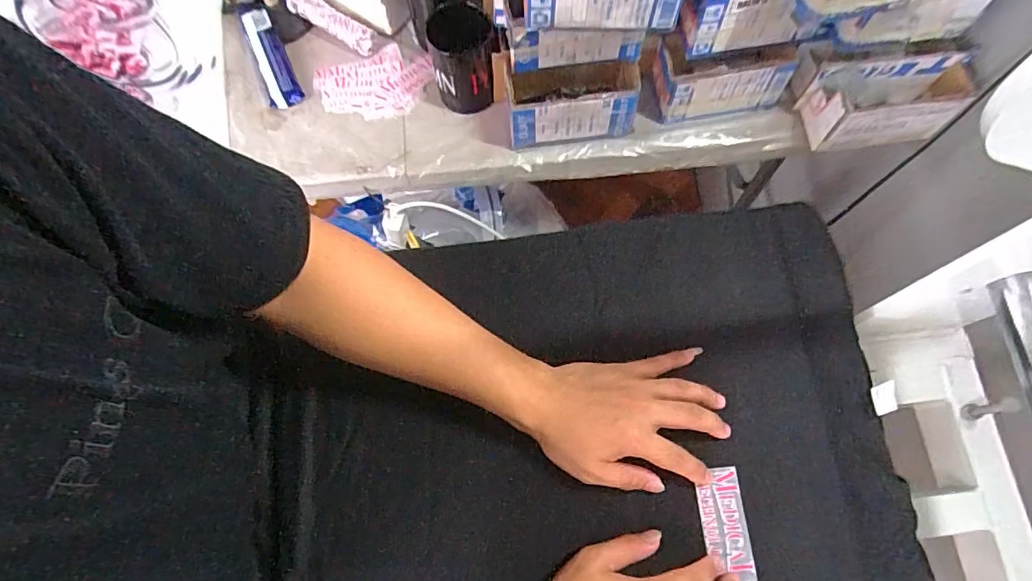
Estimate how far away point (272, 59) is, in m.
0.69
